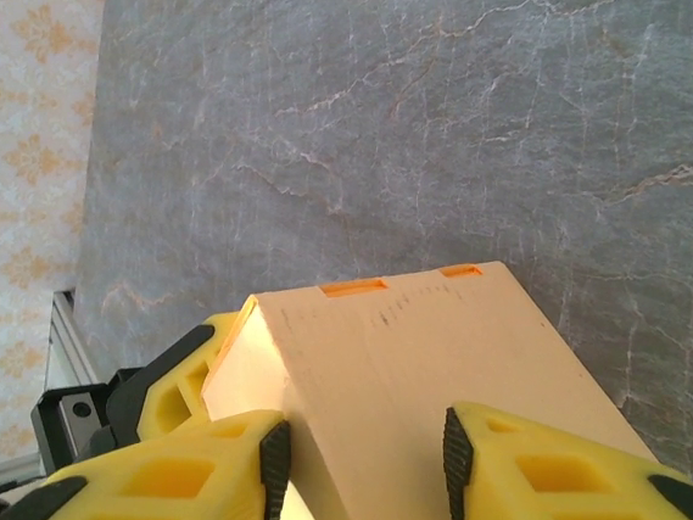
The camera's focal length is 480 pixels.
**Question:** Tell me: pixel [615, 241] or pixel [264, 305], which is nearer the camera?
**Answer:** Pixel [264, 305], it seems.

**Question:** Tell me: pixel [646, 82] or pixel [311, 6], which is nearer the camera?
**Answer:** Pixel [646, 82], it seems.

**Question:** Tell me: pixel [98, 264] or pixel [640, 218], which is nearer the camera?
**Answer:** Pixel [640, 218], it seems.

**Question:** What's the distance from my viewpoint to pixel [434, 119], in centimetres?
**Answer:** Looks like 18.5 cm.

